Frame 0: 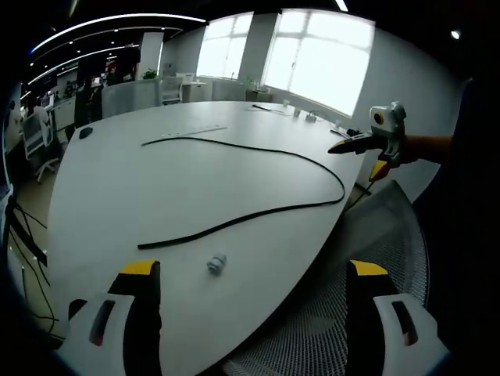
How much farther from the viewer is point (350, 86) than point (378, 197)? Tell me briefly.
Roughly 57.7 inches farther from the camera.

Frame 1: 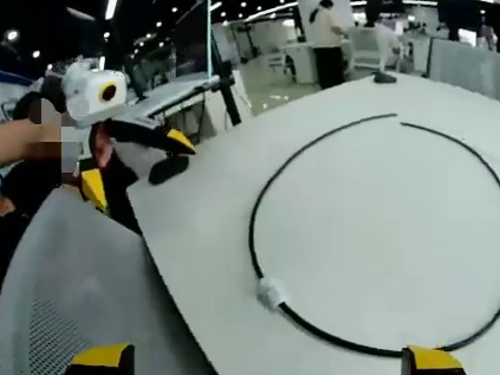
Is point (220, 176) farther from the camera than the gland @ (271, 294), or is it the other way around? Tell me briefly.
Farther: point (220, 176)

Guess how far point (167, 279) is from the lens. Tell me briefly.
Around 11.1 inches.

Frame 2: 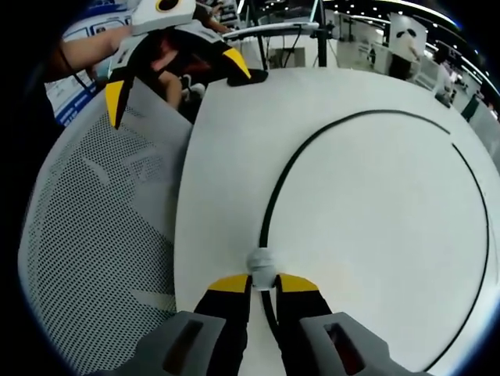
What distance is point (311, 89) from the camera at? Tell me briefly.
10.8 inches from the camera.

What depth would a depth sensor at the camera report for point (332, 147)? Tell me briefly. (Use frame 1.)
About 17.2 inches from the camera.

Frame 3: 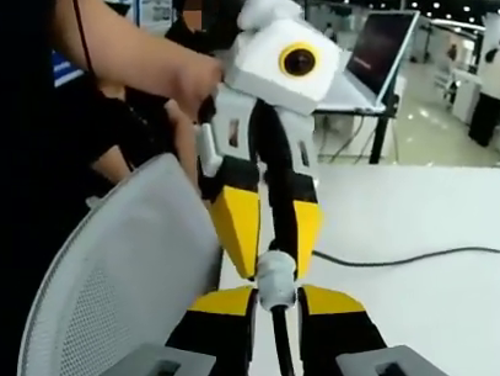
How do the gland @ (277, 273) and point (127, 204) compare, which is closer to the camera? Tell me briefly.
Going with the gland @ (277, 273).

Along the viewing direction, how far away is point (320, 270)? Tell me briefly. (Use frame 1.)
Somewhere near 9.4 inches.

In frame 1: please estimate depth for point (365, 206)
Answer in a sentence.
Its depth is about 11.6 inches.

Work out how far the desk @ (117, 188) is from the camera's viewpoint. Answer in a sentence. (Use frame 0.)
I'd say 11.4 inches.

